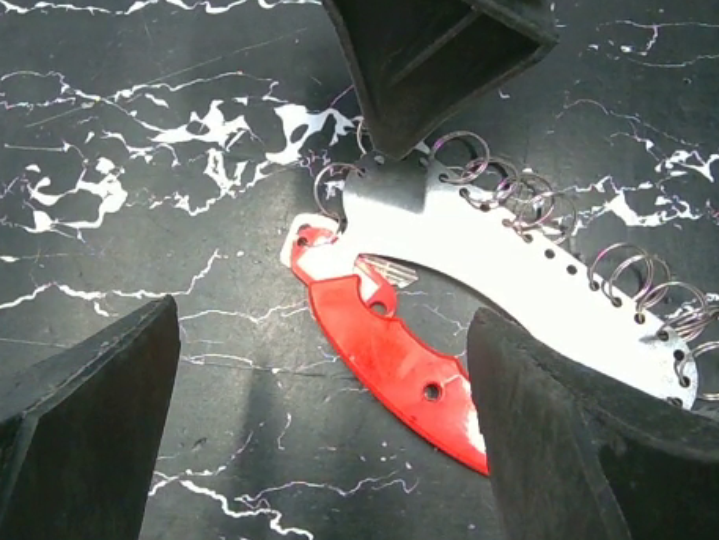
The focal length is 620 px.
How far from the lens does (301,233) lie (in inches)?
9.60

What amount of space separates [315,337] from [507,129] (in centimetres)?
11.6

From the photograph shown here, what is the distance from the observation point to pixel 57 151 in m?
0.250

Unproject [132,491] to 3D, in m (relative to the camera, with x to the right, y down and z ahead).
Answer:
(-0.043, 0.042, 0.117)

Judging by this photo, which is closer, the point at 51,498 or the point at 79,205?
the point at 51,498

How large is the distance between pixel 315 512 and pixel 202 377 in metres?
0.064

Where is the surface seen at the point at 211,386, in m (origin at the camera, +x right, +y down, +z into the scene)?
(-0.056, 0.044, 0.231)

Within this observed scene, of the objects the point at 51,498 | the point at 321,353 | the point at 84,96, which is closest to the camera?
the point at 51,498

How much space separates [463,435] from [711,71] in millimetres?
185

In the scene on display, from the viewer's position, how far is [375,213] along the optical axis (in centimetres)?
24.7

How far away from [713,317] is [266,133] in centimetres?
18.8

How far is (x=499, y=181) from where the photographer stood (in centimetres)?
25.1

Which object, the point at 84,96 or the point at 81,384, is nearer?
the point at 81,384

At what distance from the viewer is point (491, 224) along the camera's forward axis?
0.807 feet

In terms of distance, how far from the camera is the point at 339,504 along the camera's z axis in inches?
8.77

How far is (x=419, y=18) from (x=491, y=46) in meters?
0.023

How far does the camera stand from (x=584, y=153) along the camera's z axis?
25.4 cm

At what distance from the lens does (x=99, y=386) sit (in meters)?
0.100

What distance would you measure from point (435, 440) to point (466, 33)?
0.444ft

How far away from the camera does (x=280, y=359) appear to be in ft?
0.766

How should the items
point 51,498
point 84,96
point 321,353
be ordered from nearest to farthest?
1. point 51,498
2. point 321,353
3. point 84,96

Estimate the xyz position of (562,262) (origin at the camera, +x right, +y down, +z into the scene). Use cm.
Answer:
(7.8, -0.3, 24.3)
